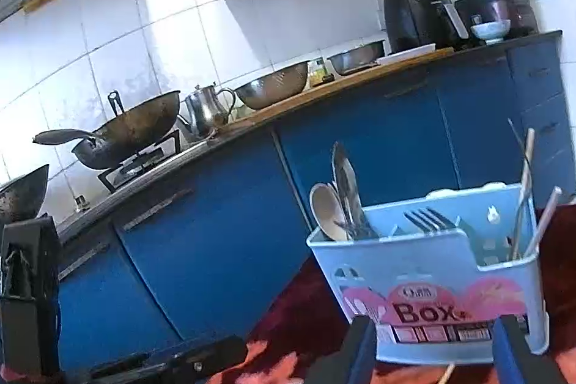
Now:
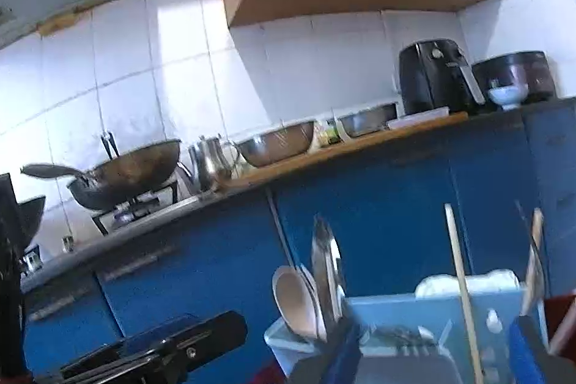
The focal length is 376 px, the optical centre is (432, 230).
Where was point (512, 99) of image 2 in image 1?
[494, 34]
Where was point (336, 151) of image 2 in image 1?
[329, 89]
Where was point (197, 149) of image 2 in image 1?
[193, 98]
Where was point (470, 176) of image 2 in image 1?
[457, 106]
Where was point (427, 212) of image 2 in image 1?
[419, 140]
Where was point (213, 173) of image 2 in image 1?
[210, 119]
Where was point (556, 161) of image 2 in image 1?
[538, 92]
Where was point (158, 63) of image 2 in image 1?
[147, 21]
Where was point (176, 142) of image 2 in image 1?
[176, 93]
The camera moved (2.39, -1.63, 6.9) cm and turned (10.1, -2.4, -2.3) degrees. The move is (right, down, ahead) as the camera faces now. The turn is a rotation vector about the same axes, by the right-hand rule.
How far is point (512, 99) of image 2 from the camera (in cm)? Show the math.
In image 1: (494, 34)
Lens distortion: too large to triangulate
Estimated depth: about 120.1 cm
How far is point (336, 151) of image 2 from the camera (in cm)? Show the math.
In image 1: (329, 89)
Lens distortion: too large to triangulate
Estimated depth: about 74.6 cm
